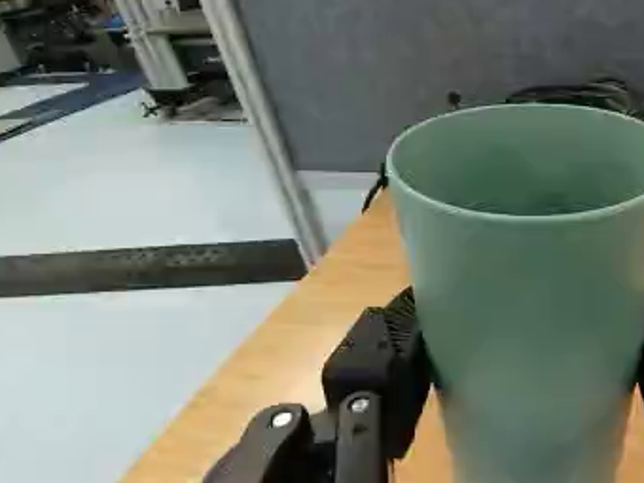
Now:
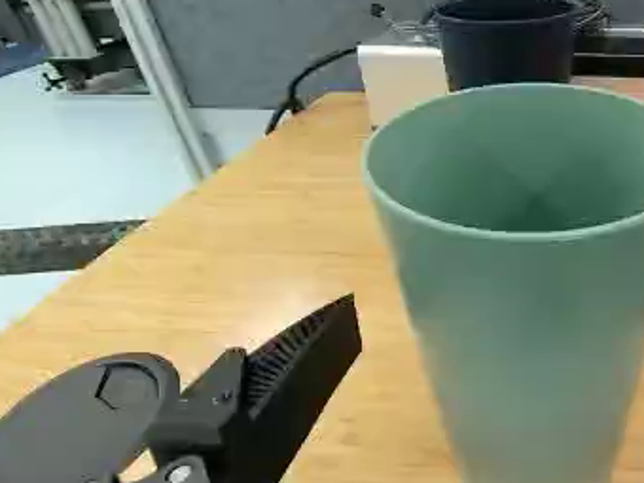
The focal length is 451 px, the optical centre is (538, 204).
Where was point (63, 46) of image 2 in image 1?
[159, 78]
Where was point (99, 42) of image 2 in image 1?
[188, 74]
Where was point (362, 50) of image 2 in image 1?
hidden
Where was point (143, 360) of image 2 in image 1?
hidden
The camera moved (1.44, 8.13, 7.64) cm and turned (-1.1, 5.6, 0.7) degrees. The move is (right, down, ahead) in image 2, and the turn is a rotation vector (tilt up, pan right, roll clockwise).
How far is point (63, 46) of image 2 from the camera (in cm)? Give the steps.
In image 1: (159, 78)
Lens distortion: too large to triangulate
Depth ≈ 241.5 cm
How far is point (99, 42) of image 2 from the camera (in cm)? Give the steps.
In image 1: (188, 74)
Lens distortion: too large to triangulate
Depth ≈ 246.4 cm
